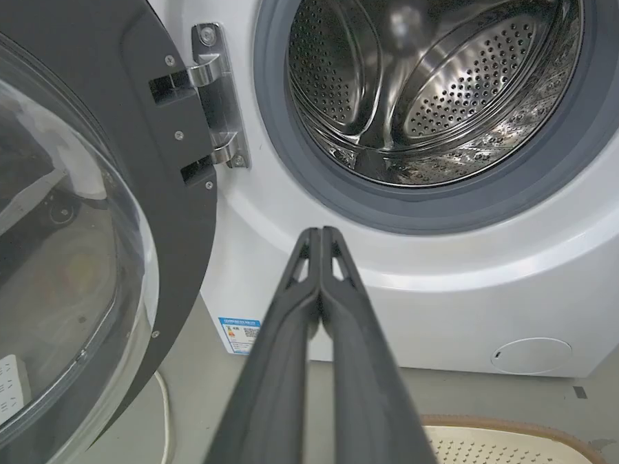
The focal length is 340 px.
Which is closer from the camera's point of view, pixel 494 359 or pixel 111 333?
pixel 111 333

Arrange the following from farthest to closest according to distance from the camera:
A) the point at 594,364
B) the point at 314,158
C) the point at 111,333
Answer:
the point at 594,364 → the point at 314,158 → the point at 111,333

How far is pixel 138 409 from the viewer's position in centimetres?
59.4

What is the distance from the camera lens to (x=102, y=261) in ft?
0.919

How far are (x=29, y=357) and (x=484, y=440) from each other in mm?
471

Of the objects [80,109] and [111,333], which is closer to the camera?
[80,109]

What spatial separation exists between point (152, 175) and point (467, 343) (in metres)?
0.471

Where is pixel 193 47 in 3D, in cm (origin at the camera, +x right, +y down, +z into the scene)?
(-10.4, -16.5, 29.5)

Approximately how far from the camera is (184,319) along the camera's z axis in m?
0.364

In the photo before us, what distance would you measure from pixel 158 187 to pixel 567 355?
588mm

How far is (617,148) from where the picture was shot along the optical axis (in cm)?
29.3

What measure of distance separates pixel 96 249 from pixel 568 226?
0.466m

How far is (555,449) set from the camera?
366 mm

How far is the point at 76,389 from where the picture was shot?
0.873ft

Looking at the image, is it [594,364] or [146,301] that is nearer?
[146,301]

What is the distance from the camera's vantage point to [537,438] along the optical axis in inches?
14.49

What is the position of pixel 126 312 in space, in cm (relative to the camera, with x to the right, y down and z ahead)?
(-14.4, 6.3, 27.2)

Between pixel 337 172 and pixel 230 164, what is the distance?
0.138 meters

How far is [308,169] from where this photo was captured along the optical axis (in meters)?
0.364

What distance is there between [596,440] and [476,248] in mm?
378

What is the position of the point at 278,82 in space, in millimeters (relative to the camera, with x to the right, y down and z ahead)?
(-30, -139, 308)

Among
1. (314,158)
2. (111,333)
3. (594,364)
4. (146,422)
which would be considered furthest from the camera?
(146,422)

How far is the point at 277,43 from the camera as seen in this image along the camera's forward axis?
28.5 centimetres
